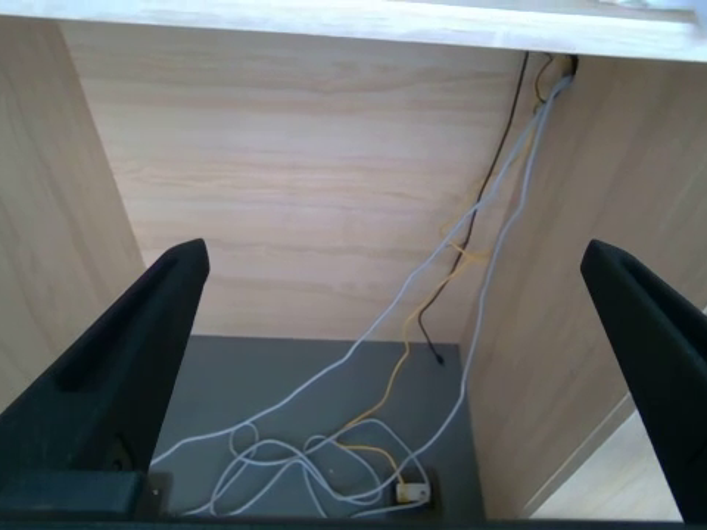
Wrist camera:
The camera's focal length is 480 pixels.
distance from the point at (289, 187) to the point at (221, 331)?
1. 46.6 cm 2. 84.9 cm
1
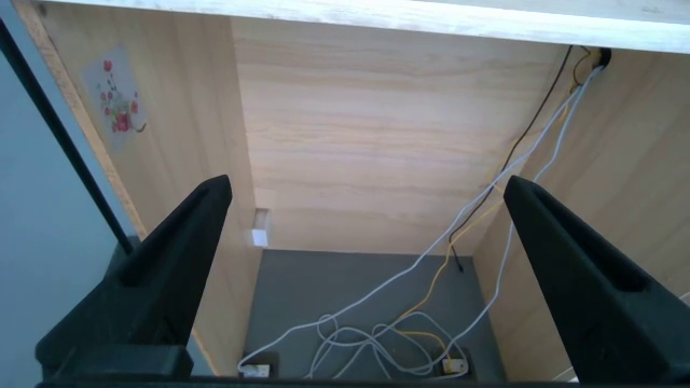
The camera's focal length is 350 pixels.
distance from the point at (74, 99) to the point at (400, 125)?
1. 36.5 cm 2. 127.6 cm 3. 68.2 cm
3
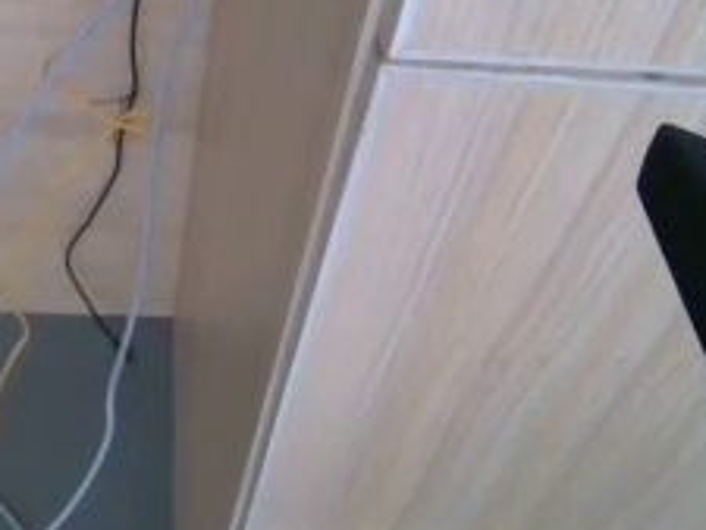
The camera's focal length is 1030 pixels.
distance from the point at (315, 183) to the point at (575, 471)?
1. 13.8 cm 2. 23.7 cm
2
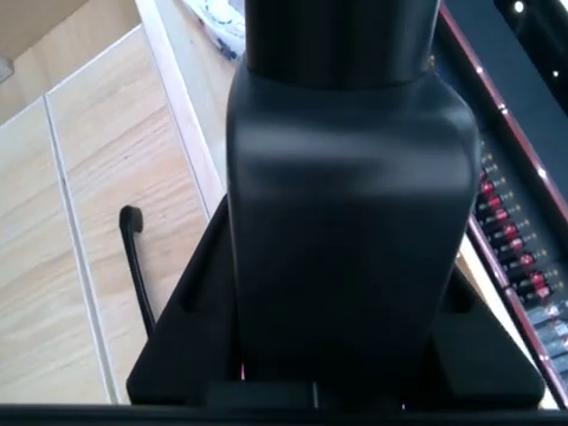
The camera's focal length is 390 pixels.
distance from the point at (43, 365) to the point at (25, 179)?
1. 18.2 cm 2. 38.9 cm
1
